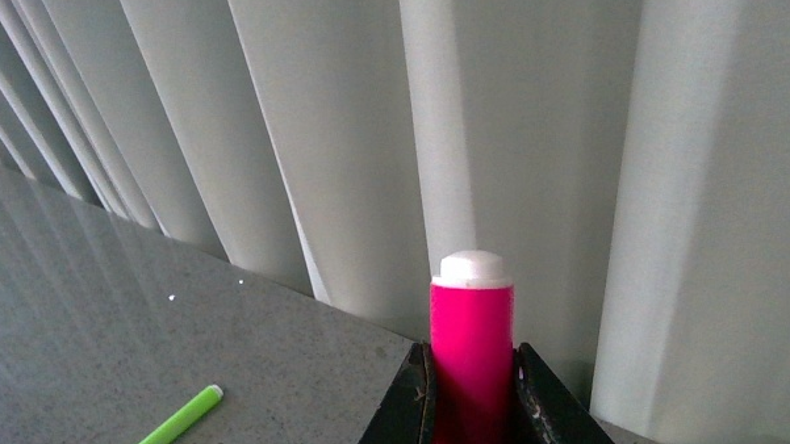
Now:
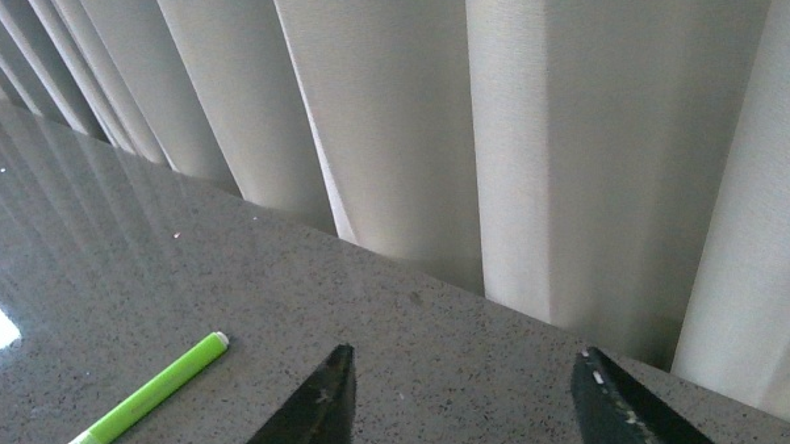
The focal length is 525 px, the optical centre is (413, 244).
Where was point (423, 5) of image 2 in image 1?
[382, 122]
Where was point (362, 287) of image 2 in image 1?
[335, 342]
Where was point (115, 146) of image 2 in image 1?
[108, 211]
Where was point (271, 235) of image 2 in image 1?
[256, 297]
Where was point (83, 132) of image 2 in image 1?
[77, 196]
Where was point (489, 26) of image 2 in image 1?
[427, 156]
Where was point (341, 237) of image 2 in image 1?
[317, 298]
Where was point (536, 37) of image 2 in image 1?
[462, 165]
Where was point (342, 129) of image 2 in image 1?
[318, 212]
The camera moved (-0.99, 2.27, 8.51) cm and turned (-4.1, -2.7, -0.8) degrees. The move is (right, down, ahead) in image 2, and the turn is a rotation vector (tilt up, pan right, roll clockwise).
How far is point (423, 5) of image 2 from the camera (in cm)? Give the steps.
Same point in image 1: (382, 122)
Lens distortion: small
Without the rotation = (382, 122) rotated by (4.1, 2.7, 0.8) degrees = (408, 82)
Parallax in y = 82 - 5 = 77 px
Pixels from centre = 82 - 244 = -162 px
Depth = (focal length * move down - pixels from centre * move ahead) / parallax = (525 * 2.27 - (-162) * 8.51) / 77 = (1191.75 - (-1378.62)) / 77 = 2570.37 / 77 = 33.4 cm
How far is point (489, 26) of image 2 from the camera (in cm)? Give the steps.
Same point in image 1: (427, 156)
Lens distortion: small
Without the rotation = (427, 156) rotated by (4.1, 2.7, 0.8) degrees = (454, 117)
Parallax in y = 117 - 26 = 91 px
Pixels from centre = 117 - 244 = -127 px
Depth = (focal length * move down - pixels from centre * move ahead) / parallax = (525 * 2.27 - (-127) * 8.51) / 91 = (1191.75 - (-1080.77)) / 91 = 2272.52 / 91 = 25.0 cm
